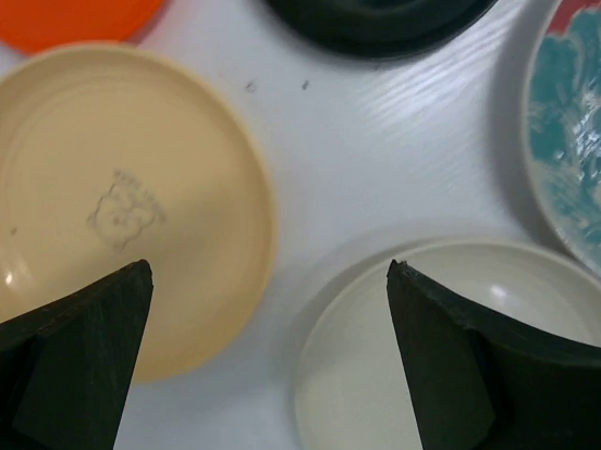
Estimate how far from the lens the tan-yellow plate near 98,186 is. (Unit: cm)

26.2

Distance of the cream plate near 369,380 from camera < 15 cm?

no

In this image, is the surface at 218,222 over 20 cm away from the camera?

yes

The surface at 449,308 nearer to the lens than the surface at 494,247?

yes

Which is closest to the camera between the surface at 123,317 and the surface at 225,444?

surface at 123,317

Camera distance of the surface at 17,114, in cm?

24.6

Camera-to-surface at 157,187 range, in cm?

26.0

